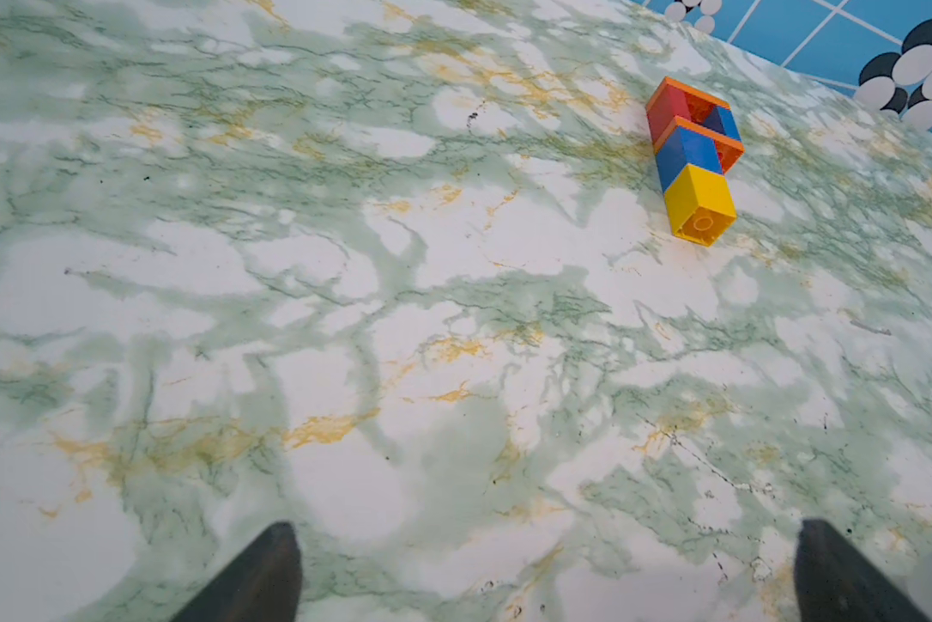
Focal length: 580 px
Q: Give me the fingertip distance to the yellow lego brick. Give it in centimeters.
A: 32.4
